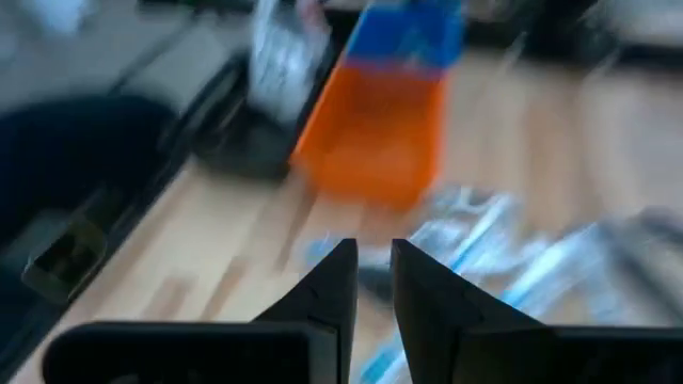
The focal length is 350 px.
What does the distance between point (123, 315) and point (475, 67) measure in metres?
0.47

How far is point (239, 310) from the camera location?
0.25 m

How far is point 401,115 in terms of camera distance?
379mm

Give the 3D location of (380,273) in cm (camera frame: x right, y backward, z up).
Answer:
(3.0, -26.3, -6.1)

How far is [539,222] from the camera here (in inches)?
11.62

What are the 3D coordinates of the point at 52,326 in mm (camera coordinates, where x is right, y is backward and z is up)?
(-205, -244, -95)

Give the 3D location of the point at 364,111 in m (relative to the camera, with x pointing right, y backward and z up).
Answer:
(0.026, -0.388, 0.092)

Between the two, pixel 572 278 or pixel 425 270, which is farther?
pixel 572 278

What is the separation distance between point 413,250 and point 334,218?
0.21m

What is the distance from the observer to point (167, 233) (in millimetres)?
293

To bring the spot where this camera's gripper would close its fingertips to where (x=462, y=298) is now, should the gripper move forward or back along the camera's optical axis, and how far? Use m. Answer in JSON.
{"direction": "back", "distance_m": 0.042}

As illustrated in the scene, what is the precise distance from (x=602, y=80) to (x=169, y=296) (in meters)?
0.53

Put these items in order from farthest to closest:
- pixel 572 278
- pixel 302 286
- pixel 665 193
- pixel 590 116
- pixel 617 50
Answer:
1. pixel 617 50
2. pixel 590 116
3. pixel 665 193
4. pixel 572 278
5. pixel 302 286

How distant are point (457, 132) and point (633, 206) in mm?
169

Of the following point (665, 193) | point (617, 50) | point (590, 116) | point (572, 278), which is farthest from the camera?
point (617, 50)

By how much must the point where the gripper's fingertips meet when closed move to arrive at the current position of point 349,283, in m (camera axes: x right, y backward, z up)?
(-0.009, 0.035, -0.001)

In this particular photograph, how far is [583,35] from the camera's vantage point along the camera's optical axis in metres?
0.43

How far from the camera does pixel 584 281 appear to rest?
25.9cm

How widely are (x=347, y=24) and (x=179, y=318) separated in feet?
1.40

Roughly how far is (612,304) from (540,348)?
10.97 inches

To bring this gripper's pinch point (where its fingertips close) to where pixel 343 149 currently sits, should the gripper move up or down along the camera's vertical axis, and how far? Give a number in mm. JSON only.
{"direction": "up", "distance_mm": 63}

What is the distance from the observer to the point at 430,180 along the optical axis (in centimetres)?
26.9

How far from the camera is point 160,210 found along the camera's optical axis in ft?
1.01

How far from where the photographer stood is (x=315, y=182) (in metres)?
0.30

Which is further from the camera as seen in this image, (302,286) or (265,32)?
(265,32)

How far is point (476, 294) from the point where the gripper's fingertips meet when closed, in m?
0.04
